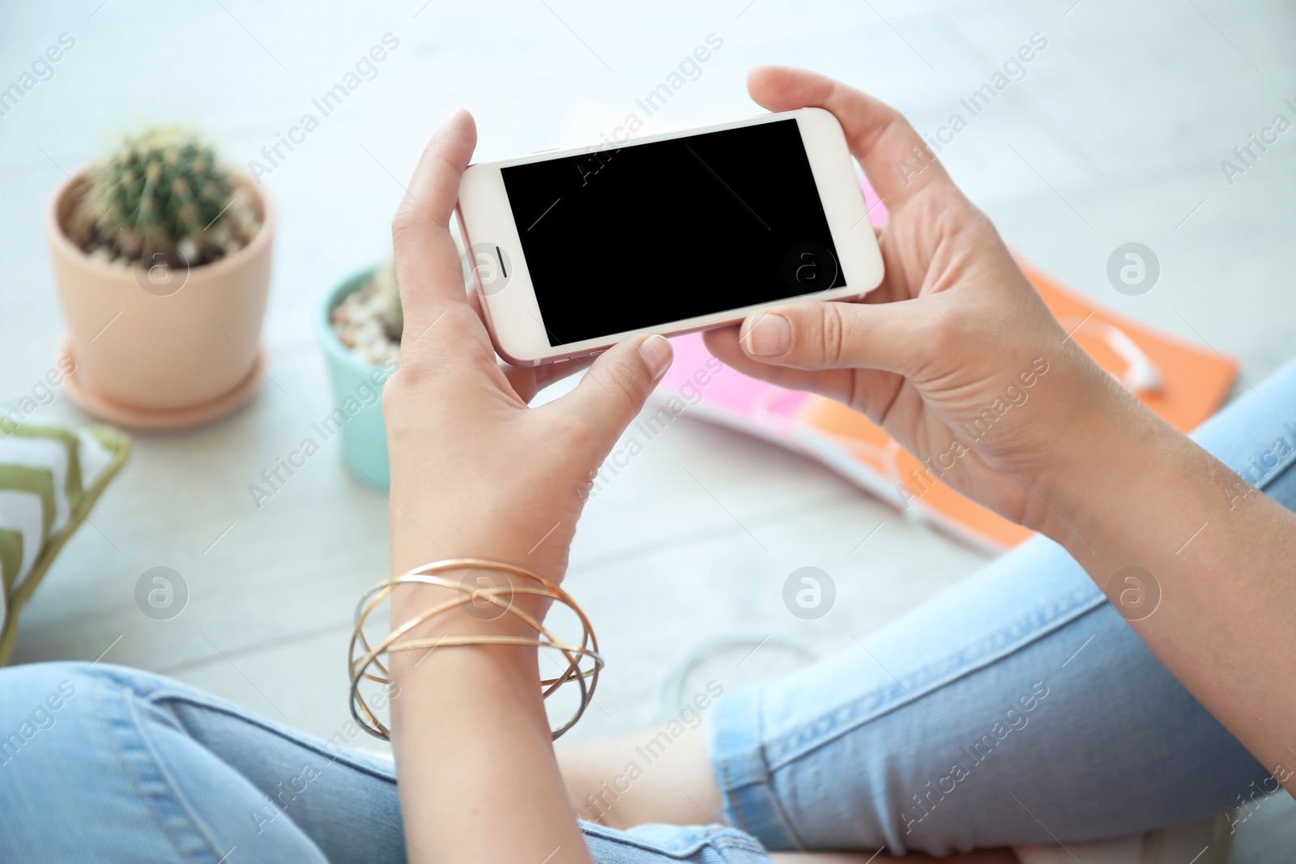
Okay, and how long is the mint green pot located at <354, 397>?
89 millimeters
How far does the white smartphone located at <664, 232> lie from the point of view of this shot?
485 millimeters
width of the gold wire bangle bracelet located at <466, 597>?
68 millimeters
So how long's the white smartphone located at <664, 232>?
134 millimeters
What distance separates the orange notebook located at <891, 466> from the camera?
699 millimeters
How much length does the orange notebook located at <891, 466> have?
288 millimeters
